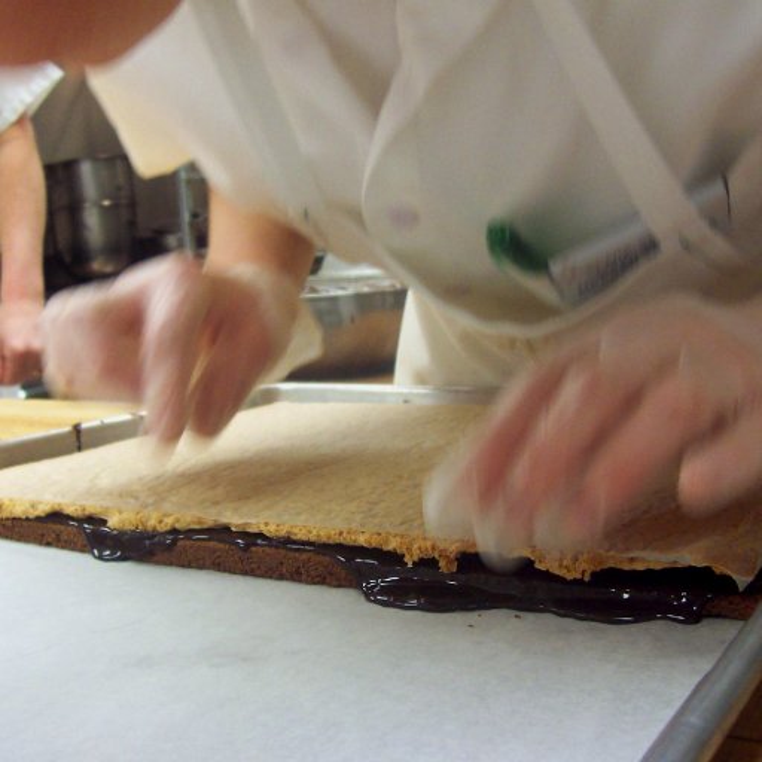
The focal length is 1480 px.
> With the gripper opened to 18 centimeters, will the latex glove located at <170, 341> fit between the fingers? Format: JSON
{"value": true}
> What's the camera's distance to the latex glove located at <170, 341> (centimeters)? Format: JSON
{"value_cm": 87.2}
